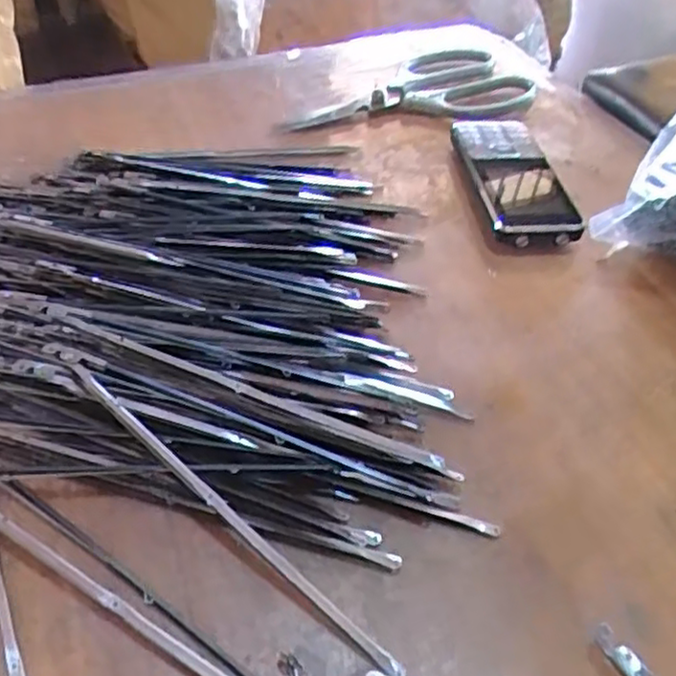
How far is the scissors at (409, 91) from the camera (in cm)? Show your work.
Edges: (278, 125), (529, 107)
Real size across the view ~ 18.5 cm
Apparent size = sqrt((529 - 278)**2 + (125 - 107)**2) = 252 px
Focal length ~ 700 px
Depth = focal length * real size / apparent size = 700 * 18.5 / 252 = 51.4 cm
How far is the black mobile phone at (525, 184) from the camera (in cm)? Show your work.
Edges: (484, 120), (558, 245)
Real size across the view ~ 9.2 cm
Apparent size = sqrt((558 - 484)**2 + (245 - 120)**2) = 145 px
Depth = focal length * real size / apparent size = 700 * 9.2 / 145 = 44.4 cm
